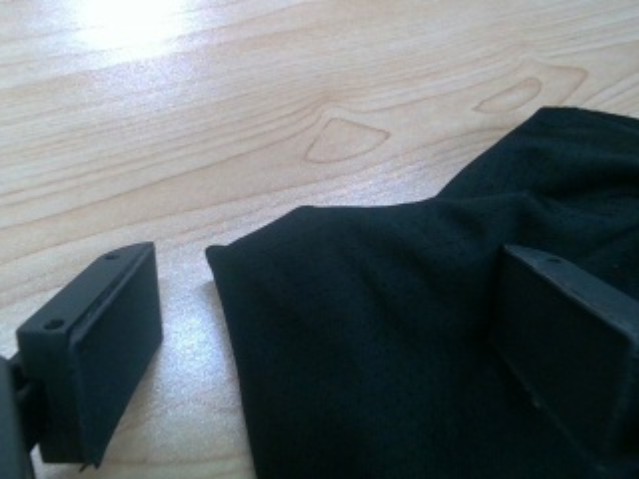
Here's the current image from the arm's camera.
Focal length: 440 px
### Any idea how far the spot at pixel (516, 320) is from the spot at pixel (498, 340) (centimeters)?
0.8 centimeters

### Which has the lower depth value, the spot at pixel (498, 340) or the spot at pixel (432, 76)?
the spot at pixel (498, 340)

### camera to the spot at pixel (618, 344) longer than camera to the spot at pixel (58, 18)?
no

### Please tell me whether the spot at pixel (624, 448) or the spot at pixel (516, 320) is farther from the camera.
the spot at pixel (516, 320)

### So how far away from us is the spot at pixel (308, 288) in this picture (centimeters)?
9.0 centimeters

